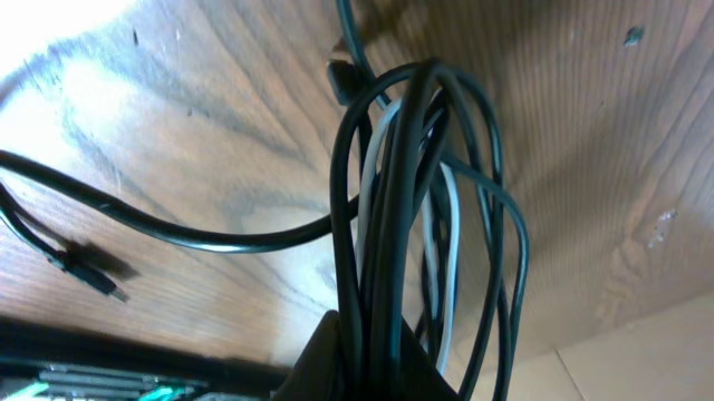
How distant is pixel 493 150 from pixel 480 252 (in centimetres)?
13.5

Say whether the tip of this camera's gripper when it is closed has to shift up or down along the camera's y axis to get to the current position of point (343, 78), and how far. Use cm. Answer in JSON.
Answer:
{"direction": "up", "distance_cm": 8.0}

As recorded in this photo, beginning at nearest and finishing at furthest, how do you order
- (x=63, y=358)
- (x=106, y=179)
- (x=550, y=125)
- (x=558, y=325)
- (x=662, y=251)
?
(x=106, y=179), (x=550, y=125), (x=63, y=358), (x=662, y=251), (x=558, y=325)

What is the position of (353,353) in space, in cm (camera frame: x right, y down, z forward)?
(-0.1, 3.0, 7.1)

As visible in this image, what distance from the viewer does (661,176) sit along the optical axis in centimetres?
26.7

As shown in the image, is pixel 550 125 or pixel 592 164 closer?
pixel 550 125

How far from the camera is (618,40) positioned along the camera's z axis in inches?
6.28

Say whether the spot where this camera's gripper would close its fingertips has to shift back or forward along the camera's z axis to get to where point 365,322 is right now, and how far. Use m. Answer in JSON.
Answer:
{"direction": "back", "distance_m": 0.020}

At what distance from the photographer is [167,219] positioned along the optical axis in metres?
0.181

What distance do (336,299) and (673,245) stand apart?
0.384 m

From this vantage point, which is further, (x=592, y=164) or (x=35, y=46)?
(x=592, y=164)

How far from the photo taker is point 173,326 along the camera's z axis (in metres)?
0.269

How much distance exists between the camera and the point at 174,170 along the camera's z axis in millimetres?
158

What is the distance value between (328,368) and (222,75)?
0.359ft

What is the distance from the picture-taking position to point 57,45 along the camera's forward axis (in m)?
0.110

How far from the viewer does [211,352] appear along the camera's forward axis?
32.1 cm

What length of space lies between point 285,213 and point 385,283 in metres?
0.135

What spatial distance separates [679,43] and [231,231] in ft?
0.793

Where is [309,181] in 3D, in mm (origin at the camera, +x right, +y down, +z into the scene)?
(-25, -10, 183)

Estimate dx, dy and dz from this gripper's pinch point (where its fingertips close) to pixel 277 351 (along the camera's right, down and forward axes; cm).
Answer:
(-8.1, 11.6, 26.5)

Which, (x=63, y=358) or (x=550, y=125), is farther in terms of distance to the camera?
(x=63, y=358)

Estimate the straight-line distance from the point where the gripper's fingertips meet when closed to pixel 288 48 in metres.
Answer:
0.097

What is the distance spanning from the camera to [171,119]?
139 millimetres

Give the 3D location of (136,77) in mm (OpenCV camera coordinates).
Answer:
(-77, -43, 123)

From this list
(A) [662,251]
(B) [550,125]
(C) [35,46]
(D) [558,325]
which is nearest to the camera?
(C) [35,46]

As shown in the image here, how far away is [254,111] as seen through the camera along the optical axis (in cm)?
14.5

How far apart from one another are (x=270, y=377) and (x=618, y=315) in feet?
1.973
